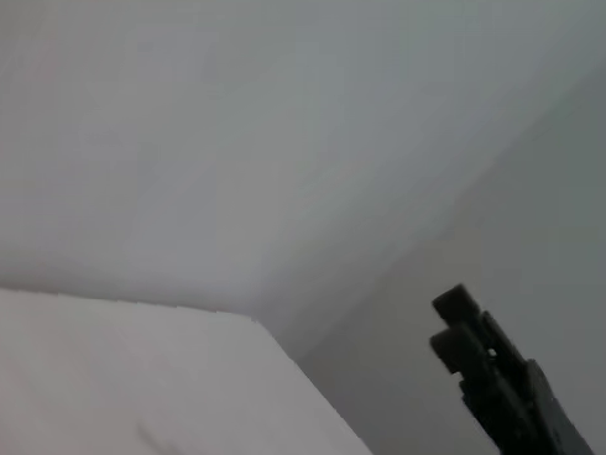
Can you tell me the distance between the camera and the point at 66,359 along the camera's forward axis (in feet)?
1.649

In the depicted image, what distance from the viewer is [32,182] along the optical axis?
461 millimetres

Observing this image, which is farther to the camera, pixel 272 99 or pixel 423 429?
pixel 423 429

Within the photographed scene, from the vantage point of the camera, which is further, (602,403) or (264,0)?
(602,403)

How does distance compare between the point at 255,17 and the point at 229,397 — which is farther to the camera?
the point at 229,397

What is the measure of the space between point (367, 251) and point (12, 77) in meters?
0.607

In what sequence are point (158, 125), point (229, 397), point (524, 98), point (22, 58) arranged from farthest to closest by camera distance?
point (524, 98)
point (229, 397)
point (158, 125)
point (22, 58)

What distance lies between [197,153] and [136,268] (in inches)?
5.12

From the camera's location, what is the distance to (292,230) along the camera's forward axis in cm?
76.4

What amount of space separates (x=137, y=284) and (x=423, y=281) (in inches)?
18.77

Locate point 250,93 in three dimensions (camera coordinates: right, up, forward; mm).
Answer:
(-38, 96, 538)

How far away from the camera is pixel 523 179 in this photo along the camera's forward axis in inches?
38.53

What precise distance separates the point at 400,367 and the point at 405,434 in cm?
8.6

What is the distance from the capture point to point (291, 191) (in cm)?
69.8

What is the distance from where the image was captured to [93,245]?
0.561 meters

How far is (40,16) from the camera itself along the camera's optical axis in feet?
1.190

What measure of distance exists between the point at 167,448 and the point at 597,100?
28.20 inches

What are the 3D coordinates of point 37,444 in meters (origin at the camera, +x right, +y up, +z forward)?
(-0.142, -0.116, 0.405)

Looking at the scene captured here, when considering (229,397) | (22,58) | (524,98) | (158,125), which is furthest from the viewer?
(524,98)

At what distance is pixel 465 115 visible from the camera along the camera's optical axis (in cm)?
82.5

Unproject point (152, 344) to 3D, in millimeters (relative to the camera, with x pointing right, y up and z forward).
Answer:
(-123, -96, 614)

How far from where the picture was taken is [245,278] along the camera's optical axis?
0.779 meters

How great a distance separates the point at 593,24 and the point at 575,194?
209 millimetres
